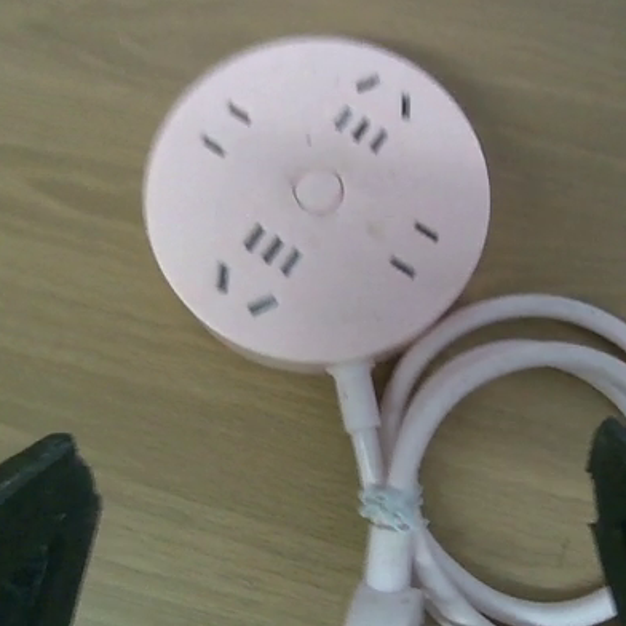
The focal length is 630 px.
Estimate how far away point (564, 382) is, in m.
0.196
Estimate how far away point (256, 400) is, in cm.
19.1
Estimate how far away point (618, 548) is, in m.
0.085
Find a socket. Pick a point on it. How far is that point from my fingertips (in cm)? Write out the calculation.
Where the fingertips would meet: at (342, 466), depth ≈ 9.6 cm
Socket: at (316, 181), depth ≈ 17.9 cm
Forward = object depth - fingertip depth = 17.9 - 9.6 = 8.3 cm
Right of the fingertips ≈ -0.7 cm
Down from the fingertips ≈ -5.3 cm
Total distance = √(forward² + right² + down²) = √(8.3² + (-0.7)² + (-5.3)²) = 9.9 cm
